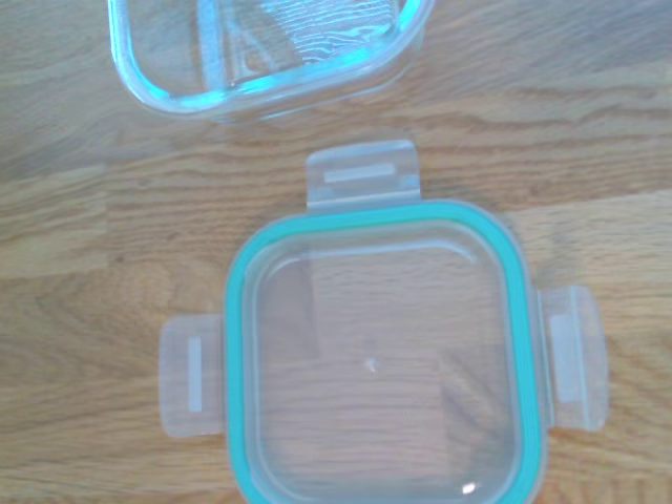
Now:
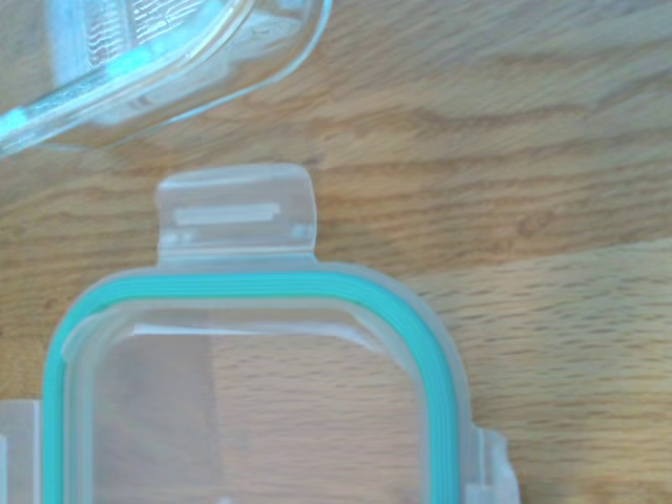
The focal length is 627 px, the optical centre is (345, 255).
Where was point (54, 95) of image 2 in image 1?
[261, 80]
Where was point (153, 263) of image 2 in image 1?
[266, 207]
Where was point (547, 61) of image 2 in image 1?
[550, 93]
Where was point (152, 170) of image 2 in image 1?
[269, 143]
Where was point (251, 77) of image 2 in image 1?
[351, 85]
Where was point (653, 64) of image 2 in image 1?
[610, 101]
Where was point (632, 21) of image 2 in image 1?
[600, 76]
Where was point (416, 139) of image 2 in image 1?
[467, 133]
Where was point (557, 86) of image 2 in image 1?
[555, 108]
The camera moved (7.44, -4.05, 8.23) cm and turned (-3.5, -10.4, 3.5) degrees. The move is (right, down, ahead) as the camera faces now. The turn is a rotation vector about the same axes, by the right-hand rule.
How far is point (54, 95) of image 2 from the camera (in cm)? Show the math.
Match in image 1: (261, 80)
Lens distortion: small
Without the rotation = (261, 80) rotated by (3.5, 10.4, -3.5) degrees = (363, 42)
Disparity in x = 363 − 54 = 309 px
Pixels from centre = 363 − 345 = 18 px
Depth = (focal length × move right − pixels from centre × move ahead) ÷ disparity = (627 × 7.44 − 18 × 8.23) ÷ 309 = (4664.88 − 148.14) ÷ 309 = 4516.74 ÷ 309 = 14.6 cm
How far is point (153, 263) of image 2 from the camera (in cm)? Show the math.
Match in image 1: (266, 207)
Lens distortion: small
Without the rotation = (266, 207) rotated by (3.5, 10.4, -3.5) degrees = (376, 170)
Disparity in x = 376 − 153 = 223 px
Pixels from centre = 376 − 345 = 31 px
Depth = (focal length × move right − pixels from centre × move ahead) ÷ disparity = (627 × 7.44 − 31 × 8.23) ÷ 223 = (4664.88 − 255.13) ÷ 223 = 4409.75 ÷ 223 = 19.8 cm
